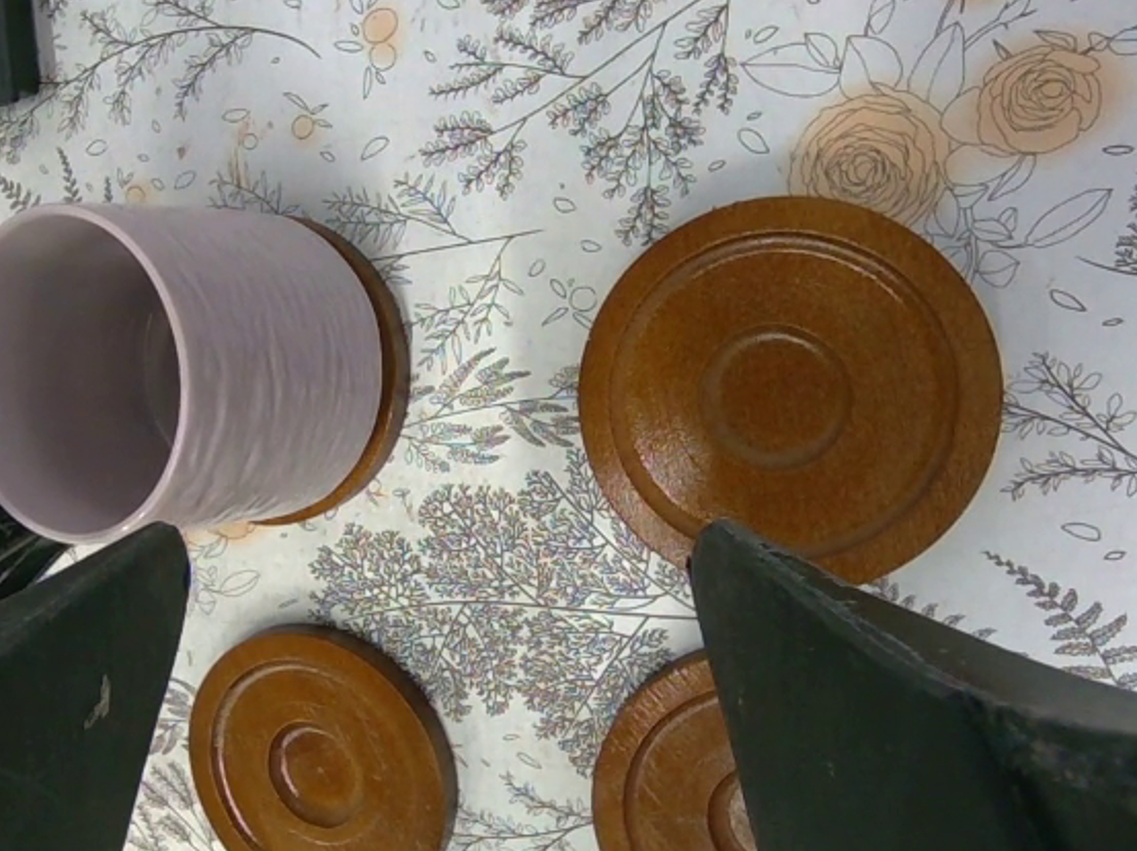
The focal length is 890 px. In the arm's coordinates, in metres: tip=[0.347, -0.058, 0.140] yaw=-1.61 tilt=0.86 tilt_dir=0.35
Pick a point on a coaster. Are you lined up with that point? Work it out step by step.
Coaster: pixel (795, 370)
Spot straight below the gripper: (616, 453)
Offset right in the image ≈ 0.049 m
Offset up in the image ≈ 0.024 m
Image right, in the arm's axes = (cos(yaw), sin(yaw)) = (cos(-1.61), sin(-1.61)) = (-0.039, -0.999)
Image up, in the arm's axes = (-sin(yaw), cos(yaw)) = (0.999, -0.039)
Move = offset right × image right + offset up × image up = 0.049 × (-0.039, -0.999) + 0.024 × (0.999, -0.039) = (0.022, -0.050) m
New position = tip + move = (0.347, -0.058) + (0.022, -0.050) = (0.369, -0.108) m
Distance to move = √(0.022² + (-0.050)²) = 0.055 m
Lined up (within 0.02 m)? 0.055 ≥ 0.02, so no
